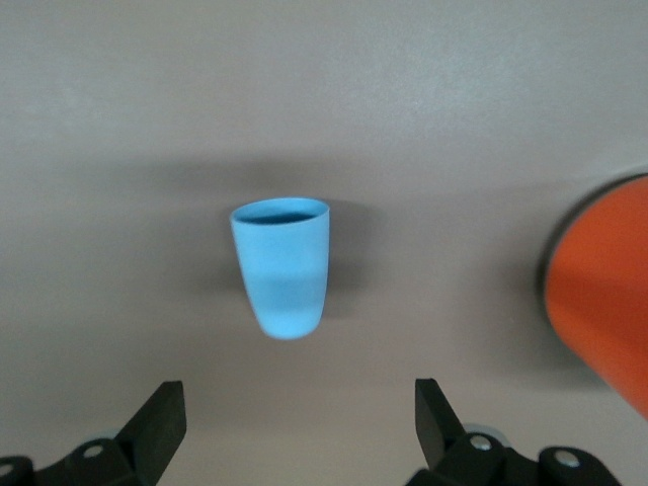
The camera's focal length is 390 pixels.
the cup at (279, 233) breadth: 2.6 inches
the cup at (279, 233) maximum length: 4.5 inches
